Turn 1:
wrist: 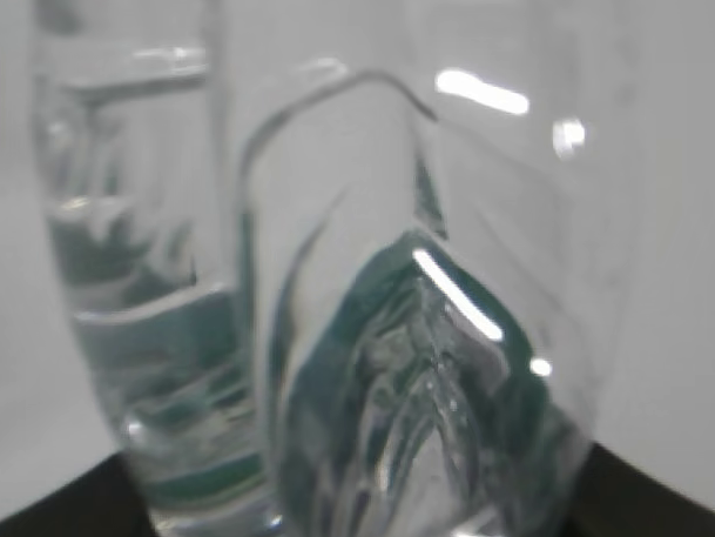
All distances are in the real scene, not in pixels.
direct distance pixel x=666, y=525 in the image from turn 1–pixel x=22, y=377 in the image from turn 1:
10.1 in
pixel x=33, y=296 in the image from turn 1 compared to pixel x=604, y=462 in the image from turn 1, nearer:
pixel x=604, y=462 in the image from turn 1
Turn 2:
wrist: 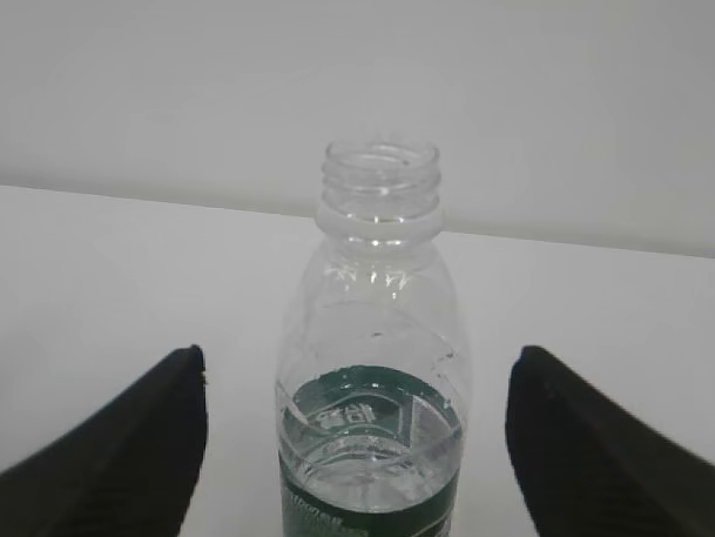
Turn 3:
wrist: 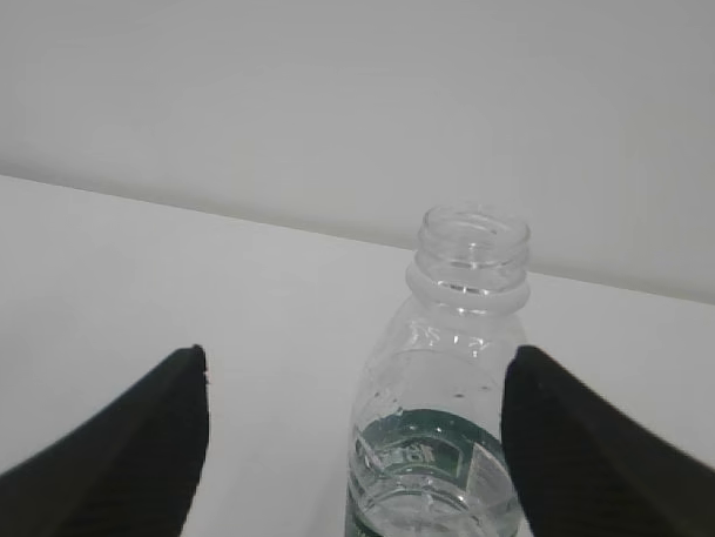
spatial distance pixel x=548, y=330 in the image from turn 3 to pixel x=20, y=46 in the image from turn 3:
19.2 in
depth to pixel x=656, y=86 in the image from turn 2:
15.2 in
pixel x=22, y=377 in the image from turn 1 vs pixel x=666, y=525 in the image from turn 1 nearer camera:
pixel x=666, y=525 in the image from turn 1
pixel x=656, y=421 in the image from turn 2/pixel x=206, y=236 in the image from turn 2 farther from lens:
pixel x=206, y=236 in the image from turn 2
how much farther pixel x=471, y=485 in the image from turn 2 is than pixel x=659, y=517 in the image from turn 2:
7.8 in
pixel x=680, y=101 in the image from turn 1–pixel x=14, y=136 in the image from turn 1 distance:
12.1 in
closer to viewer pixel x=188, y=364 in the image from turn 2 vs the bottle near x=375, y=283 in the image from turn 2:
pixel x=188, y=364 in the image from turn 2
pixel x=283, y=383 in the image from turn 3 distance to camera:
13.5 in
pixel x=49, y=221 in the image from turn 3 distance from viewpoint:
19.4 in
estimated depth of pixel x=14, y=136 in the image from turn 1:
9.4 in
